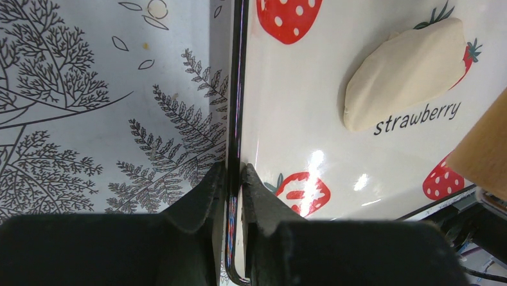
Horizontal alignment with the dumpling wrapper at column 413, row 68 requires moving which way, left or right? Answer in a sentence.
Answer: Relative to my fingers, the dumpling wrapper at column 413, row 68 is on my right.
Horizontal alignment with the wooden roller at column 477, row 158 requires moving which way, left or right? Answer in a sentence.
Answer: Relative to my fingers, the wooden roller at column 477, row 158 is on my right.
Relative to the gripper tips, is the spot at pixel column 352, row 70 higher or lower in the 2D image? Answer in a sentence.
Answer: The spot at pixel column 352, row 70 is higher in the 2D image.
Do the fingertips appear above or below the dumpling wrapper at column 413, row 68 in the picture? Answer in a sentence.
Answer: In the picture, the fingertips are below the dumpling wrapper at column 413, row 68.
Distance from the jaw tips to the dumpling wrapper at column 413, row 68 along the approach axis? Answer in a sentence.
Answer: Measured along the approach axis, the fingertips are short of the dumpling wrapper at column 413, row 68 by 2.4 in.
